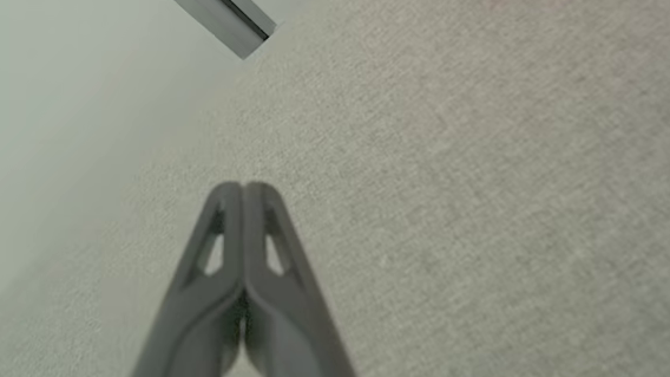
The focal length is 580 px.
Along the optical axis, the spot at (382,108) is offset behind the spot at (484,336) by 8.5 cm.
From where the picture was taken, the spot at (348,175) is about 25.2 cm away.
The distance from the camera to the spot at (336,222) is 24.0 cm.
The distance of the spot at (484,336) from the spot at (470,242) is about 3.2 cm.
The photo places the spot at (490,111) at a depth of 22.2 cm.
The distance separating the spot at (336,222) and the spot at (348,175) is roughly 2.3 cm.
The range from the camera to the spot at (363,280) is 21.4 cm.
